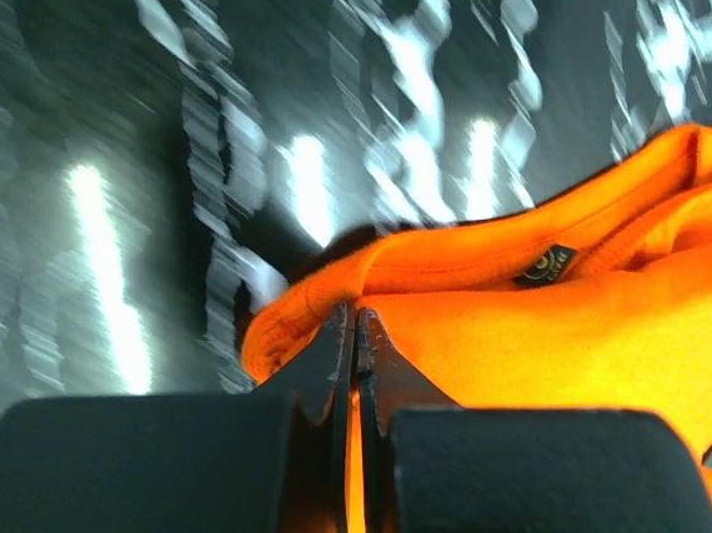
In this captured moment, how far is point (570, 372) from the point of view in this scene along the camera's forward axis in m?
0.174

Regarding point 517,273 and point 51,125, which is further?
point 517,273

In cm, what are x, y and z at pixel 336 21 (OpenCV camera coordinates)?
(-0.5, -6.6, 12.9)

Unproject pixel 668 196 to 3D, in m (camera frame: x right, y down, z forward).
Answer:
(0.118, -0.026, 0.180)

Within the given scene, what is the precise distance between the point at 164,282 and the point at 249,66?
6.4 cm

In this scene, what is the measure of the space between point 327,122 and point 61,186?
0.233 ft

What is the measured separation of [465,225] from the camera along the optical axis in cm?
16.3

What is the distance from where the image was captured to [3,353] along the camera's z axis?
0.437ft

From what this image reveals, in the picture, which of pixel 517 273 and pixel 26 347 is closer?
pixel 26 347

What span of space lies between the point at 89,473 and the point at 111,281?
116 millimetres

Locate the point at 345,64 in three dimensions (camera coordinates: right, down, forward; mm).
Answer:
(-3, -56, 133)

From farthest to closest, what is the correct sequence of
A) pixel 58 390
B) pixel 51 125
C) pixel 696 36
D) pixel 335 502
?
pixel 696 36 → pixel 58 390 → pixel 51 125 → pixel 335 502

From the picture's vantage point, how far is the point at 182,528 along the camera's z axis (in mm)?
29

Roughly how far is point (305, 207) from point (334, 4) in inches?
2.19

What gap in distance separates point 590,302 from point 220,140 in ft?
0.437

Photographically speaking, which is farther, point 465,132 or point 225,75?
point 465,132

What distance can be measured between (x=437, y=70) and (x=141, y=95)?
0.268 feet

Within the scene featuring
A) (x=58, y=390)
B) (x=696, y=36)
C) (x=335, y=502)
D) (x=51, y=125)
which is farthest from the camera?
(x=696, y=36)

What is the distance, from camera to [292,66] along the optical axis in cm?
12.9

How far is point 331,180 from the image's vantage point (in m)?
0.144

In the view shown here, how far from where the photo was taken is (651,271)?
0.578 ft

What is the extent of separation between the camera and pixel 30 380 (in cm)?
13.8

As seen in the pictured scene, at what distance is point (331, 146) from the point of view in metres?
0.140
